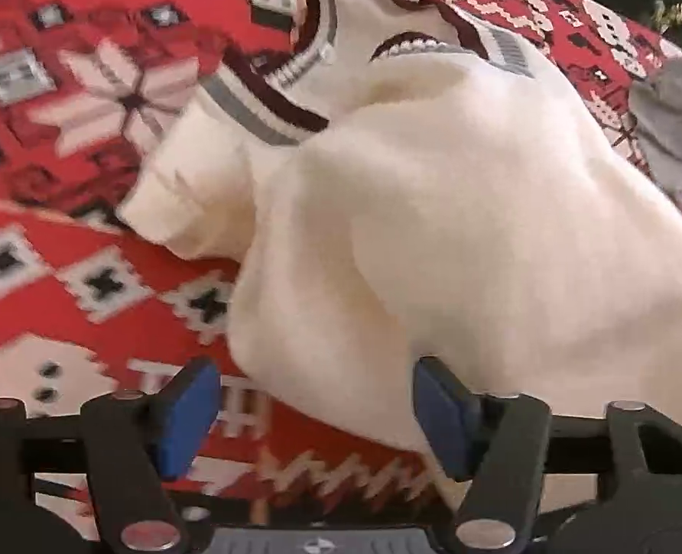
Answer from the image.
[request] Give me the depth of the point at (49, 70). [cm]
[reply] 25.3
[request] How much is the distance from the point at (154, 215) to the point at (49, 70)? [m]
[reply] 0.110
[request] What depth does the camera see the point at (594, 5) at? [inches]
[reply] 21.9
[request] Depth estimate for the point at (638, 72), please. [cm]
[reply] 51.0
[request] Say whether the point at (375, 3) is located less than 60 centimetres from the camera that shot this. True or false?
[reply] true
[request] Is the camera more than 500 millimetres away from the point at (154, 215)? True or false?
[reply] false
